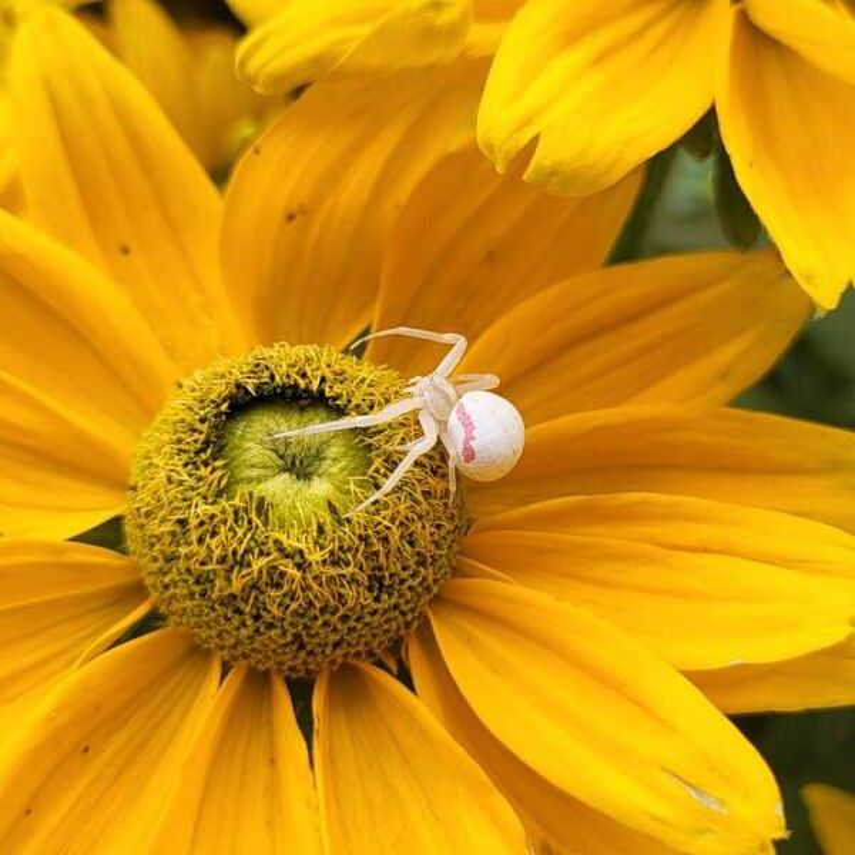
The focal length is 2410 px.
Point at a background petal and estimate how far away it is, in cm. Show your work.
Location: (643, 335)
Edges: (460, 369), (808, 304)
Apparent span = √((808 − 460)² + (369 − 304)²) = 354 px
True span ≈ 2.4 cm
Depth = focal length × true span ÷ apparent span = 2410 × 2.4 ÷ 354 = 16.3 cm
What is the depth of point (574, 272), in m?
0.16
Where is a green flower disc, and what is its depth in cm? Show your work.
Location: (288, 513)
Edges: (177, 391), (405, 633)
Apparent span = √((405 − 177)² + (633 − 391)²) = 332 px
True span ≈ 2.1 cm
Depth = focal length × true span ÷ apparent span = 2410 × 2.1 ÷ 332 = 15.2 cm
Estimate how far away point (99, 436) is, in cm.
16.0
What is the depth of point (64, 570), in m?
0.15
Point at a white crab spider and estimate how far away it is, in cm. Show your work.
Location: (445, 418)
Edges: (274, 435), (525, 435)
Apparent span = 525 − 274 = 251 px
True span ≈ 1.6 cm
Depth = focal length × true span ÷ apparent span = 2410 × 1.6 ÷ 251 = 15.4 cm
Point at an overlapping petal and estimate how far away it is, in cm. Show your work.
Location: (118, 183)
Edges: (27, 20), (218, 354)
Apparent span = √((218 − 27)² + (354 − 20)²) = 385 px
True span ≈ 2.6 cm
Depth = focal length × true span ÷ apparent span = 2410 × 2.6 ÷ 385 = 16.3 cm
